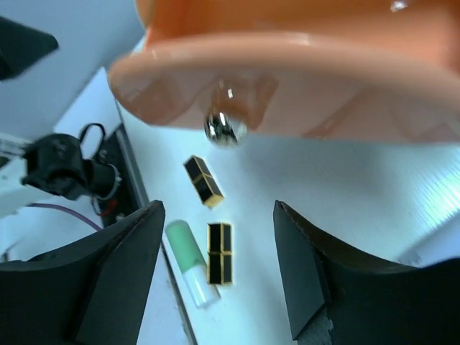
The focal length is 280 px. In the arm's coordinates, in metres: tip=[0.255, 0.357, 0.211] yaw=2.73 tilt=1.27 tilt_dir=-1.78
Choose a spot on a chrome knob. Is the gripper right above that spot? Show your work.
Chrome knob: pixel (226, 131)
Going straight down, the gripper lands at: (321, 239)
Gap right in the picture ≈ 0.018 m, ignoring height (the point only appears left of the landing spot because of the viewpoint)
Gap up in the picture ≈ 0.032 m
Picture right, in the arm's axes = (cos(yaw), sin(yaw)) = (cos(2.73), sin(2.73)) = (-0.916, 0.400)
Picture up, in the arm's axes = (-sin(yaw), cos(yaw)) = (-0.400, -0.916)
Move = gap right × picture right + gap up × picture up = 0.018 × (-0.916, 0.400) + 0.032 × (-0.400, -0.916) = (-0.029, -0.022) m
Target = tip + move = (0.255, 0.357) + (-0.029, -0.022) = (0.226, 0.335) m
Length of the move = √((-0.029)² + (-0.022)²) = 0.036 m
Lined up (within 0.02 m)? 0.036 ≥ 0.02, so no
